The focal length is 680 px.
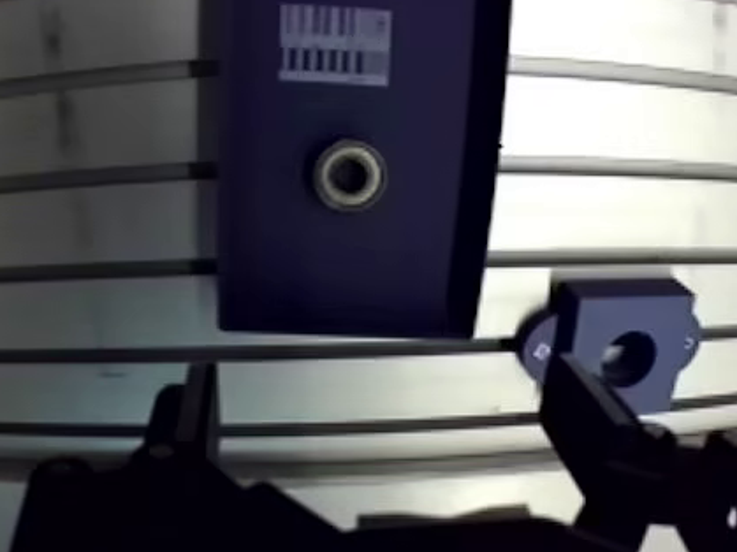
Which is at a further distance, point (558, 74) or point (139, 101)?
point (558, 74)

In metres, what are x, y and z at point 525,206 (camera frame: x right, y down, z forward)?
(0.081, -0.036, 0.342)

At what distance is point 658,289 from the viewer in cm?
35.0

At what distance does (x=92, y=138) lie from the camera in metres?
0.30

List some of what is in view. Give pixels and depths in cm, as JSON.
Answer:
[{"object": "dark rectangular tray", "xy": [280, 254], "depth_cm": 33.0}, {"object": "small metal bearing", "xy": [347, 174], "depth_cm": 31.8}, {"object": "barcode label", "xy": [336, 44], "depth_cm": 29.8}]

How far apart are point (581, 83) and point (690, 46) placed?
7.1 cm

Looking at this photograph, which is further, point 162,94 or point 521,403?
point 521,403

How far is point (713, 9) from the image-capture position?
0.31 metres

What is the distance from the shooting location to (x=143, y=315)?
0.34 meters

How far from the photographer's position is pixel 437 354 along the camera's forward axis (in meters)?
0.37

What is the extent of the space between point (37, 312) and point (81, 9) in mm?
164

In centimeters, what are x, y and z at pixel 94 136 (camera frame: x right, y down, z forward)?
(-13.2, -6.9, 30.5)

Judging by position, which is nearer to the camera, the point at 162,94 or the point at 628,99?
the point at 162,94

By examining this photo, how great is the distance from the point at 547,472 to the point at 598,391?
26.6 centimetres

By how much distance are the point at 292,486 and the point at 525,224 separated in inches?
7.68

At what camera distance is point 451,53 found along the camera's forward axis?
0.998 ft

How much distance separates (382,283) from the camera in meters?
0.34

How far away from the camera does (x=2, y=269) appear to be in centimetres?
32.7
